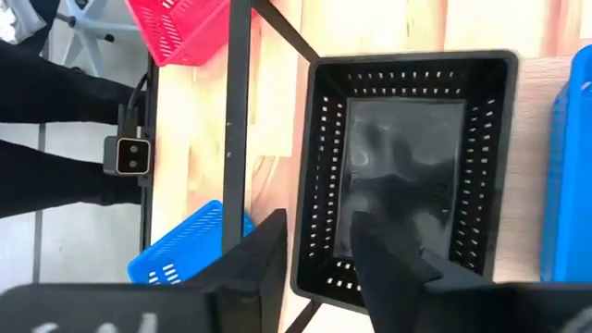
Suppose the lens faces north horizontally: is the red basket @ column 181, row 24 more to the west or east of the image centre?
Answer:
west
Which way should the gripper drift, left or right, to steer clear of the corner blue basket @ column 188, row 249?
Answer:
right
For the black basket @ column 472, row 77 to come early in a sideways sweep across the picture, which side should the sweep start on, right or left?
Answer:
right
